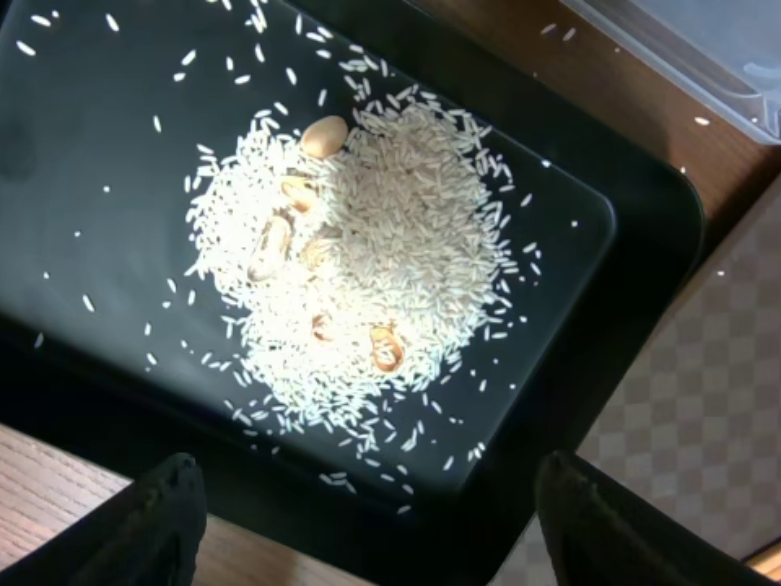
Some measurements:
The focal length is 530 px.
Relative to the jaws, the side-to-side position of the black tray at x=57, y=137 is 4.6 inches left.
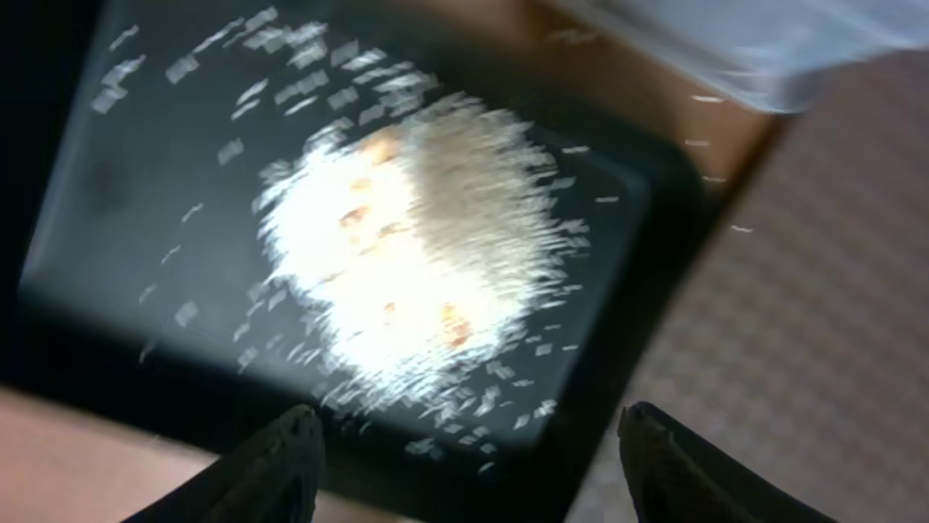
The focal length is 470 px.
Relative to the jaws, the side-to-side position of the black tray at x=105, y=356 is 6.4 inches left.
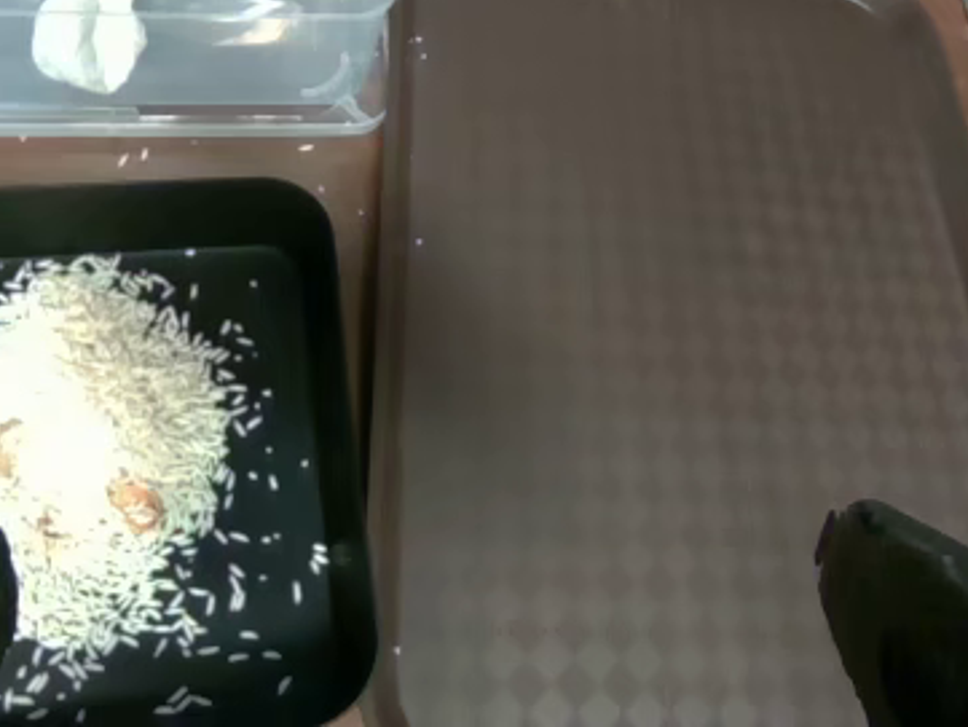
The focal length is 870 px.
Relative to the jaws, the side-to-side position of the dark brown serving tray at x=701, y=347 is 4.9 inches right.
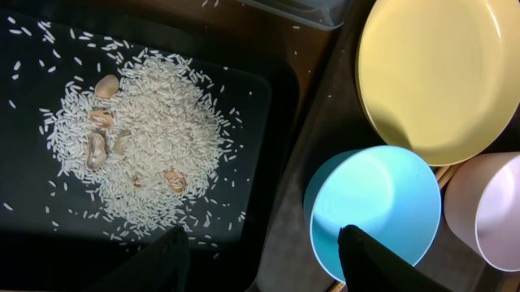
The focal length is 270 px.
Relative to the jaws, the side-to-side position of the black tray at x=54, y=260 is 6.1 inches left.
